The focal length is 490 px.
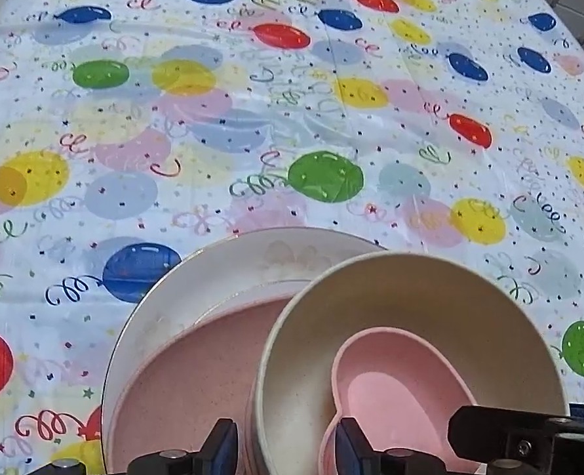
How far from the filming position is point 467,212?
347 millimetres

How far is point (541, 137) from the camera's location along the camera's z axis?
1.395ft

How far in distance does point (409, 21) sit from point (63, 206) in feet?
1.278

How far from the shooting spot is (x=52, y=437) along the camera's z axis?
8.21 inches

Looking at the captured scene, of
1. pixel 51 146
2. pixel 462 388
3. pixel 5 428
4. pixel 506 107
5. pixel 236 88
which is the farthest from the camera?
pixel 506 107

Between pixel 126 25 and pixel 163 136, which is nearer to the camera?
pixel 163 136

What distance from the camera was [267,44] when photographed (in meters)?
0.400

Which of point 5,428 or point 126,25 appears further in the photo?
point 126,25

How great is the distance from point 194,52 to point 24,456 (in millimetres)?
316

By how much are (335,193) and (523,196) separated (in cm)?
16.7

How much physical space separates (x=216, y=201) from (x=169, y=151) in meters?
0.051

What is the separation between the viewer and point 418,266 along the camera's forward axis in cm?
16.8

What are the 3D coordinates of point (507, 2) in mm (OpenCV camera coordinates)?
(295, -338, 583)

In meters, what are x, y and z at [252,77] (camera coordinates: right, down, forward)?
(-0.030, -0.126, 0.372)

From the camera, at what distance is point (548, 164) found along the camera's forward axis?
0.407m

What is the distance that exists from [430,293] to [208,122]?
221 millimetres

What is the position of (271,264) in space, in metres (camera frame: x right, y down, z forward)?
(-0.011, 0.014, 0.258)

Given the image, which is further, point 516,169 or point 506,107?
point 506,107

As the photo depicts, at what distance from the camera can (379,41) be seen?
0.441 meters

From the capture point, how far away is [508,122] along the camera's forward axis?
1.384ft

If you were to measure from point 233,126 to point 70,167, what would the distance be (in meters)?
0.115

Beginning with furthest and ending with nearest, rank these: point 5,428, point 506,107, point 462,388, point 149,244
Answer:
1. point 506,107
2. point 149,244
3. point 5,428
4. point 462,388

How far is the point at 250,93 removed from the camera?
1.183ft
